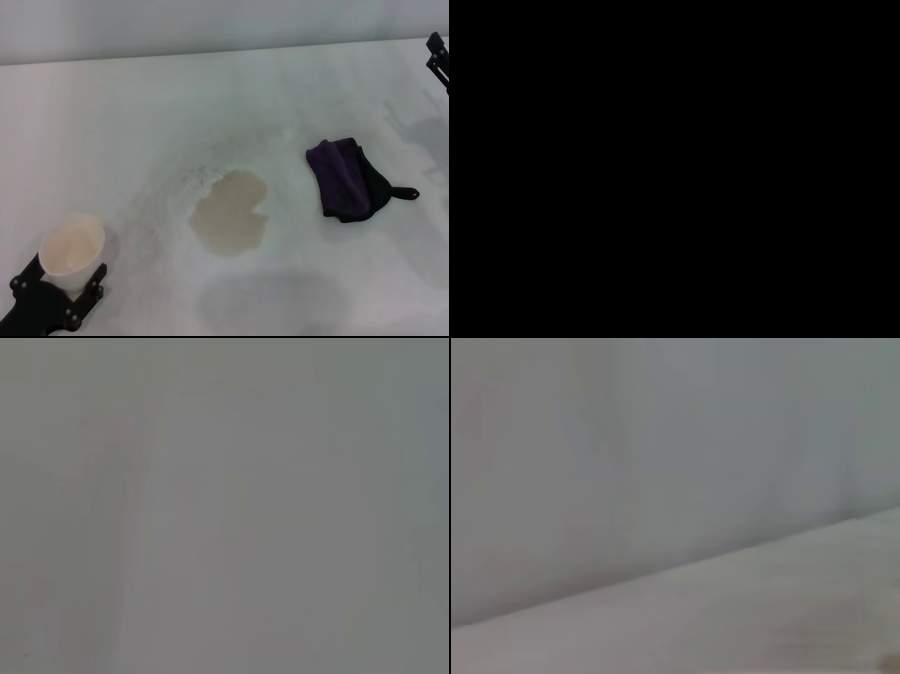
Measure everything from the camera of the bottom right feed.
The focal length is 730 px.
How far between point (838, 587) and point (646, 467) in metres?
0.192

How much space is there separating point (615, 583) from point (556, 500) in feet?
0.316

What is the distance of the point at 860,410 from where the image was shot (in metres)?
0.791

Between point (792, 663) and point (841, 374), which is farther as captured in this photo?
point (841, 374)

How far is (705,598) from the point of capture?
55.4cm

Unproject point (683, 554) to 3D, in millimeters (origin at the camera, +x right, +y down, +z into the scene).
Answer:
(7, 45, 676)

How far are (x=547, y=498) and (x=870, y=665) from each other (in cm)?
28.9

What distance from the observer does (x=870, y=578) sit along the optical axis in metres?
0.567

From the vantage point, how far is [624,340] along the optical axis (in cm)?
60.8

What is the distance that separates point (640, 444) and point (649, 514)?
64 mm

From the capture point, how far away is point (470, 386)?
53.3 cm

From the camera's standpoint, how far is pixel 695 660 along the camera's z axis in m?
0.436

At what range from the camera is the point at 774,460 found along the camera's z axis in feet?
2.387

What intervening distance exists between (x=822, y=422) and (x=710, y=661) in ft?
1.288

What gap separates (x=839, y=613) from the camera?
496mm

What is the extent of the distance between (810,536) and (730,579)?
152 mm

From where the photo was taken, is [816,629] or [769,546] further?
[769,546]

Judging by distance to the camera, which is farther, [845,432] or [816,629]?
[845,432]

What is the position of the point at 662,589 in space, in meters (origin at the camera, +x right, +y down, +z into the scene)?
(-0.010, 0.068, 0.591)

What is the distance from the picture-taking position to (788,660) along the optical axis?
16.69 inches

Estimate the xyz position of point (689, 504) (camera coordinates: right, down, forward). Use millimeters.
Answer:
(13, -2, 672)
